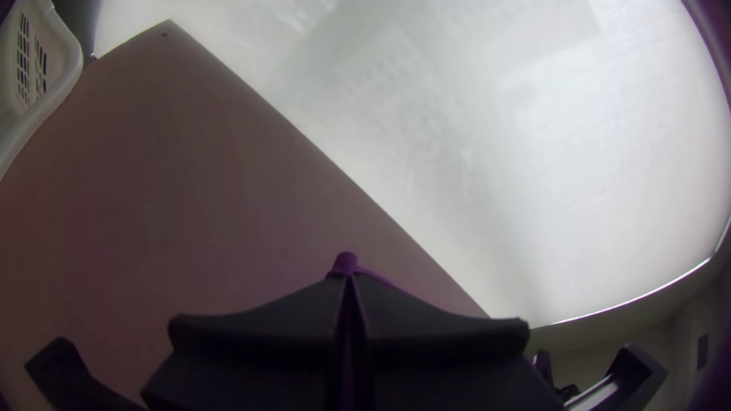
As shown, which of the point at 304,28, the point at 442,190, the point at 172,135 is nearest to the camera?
the point at 172,135

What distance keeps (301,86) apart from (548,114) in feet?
1.285

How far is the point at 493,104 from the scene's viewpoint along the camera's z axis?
319mm

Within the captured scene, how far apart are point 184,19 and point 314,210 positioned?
16.08 inches

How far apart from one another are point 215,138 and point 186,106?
0.046 meters

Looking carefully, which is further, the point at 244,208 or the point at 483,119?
the point at 483,119

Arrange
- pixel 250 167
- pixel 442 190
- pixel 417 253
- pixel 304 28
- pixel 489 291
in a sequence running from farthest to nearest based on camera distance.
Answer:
pixel 489 291, pixel 442 190, pixel 417 253, pixel 304 28, pixel 250 167

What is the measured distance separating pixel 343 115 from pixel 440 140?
16.1 cm

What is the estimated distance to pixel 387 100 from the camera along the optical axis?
0.365 m

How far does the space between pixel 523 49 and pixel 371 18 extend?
0.209 meters

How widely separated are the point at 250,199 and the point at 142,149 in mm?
112

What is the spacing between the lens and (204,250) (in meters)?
0.186

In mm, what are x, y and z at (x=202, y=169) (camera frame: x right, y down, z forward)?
(-127, -36, 203)

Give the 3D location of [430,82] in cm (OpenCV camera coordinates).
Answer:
(11.8, -18.0, 32.6)

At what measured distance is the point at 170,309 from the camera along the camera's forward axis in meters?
0.151

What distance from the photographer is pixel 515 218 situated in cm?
46.7

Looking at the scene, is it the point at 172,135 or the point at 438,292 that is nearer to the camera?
the point at 172,135

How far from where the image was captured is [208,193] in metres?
0.202

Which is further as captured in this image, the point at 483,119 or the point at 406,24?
the point at 483,119

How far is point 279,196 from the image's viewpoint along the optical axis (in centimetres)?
25.4

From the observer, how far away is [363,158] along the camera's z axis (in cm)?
45.8

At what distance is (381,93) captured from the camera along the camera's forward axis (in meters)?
0.359

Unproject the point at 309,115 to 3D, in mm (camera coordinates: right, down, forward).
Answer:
(-62, -157, 412)
